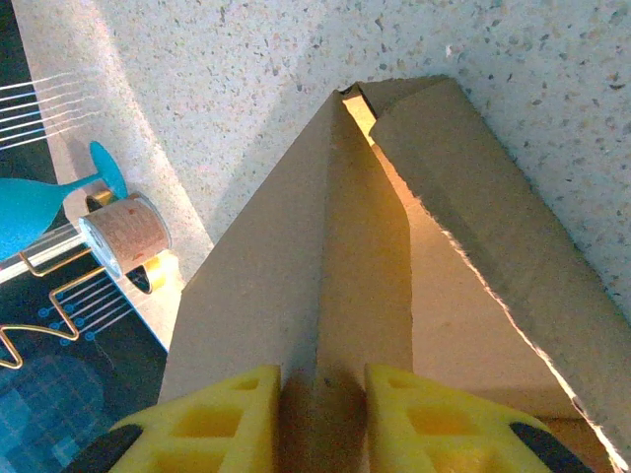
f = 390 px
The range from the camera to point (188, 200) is 34.7 cm.
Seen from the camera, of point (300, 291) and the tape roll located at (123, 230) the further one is the tape roll located at (123, 230).
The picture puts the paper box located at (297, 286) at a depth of 11.0 cm.
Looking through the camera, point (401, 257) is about 14.9 cm away.
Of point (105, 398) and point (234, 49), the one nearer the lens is point (234, 49).
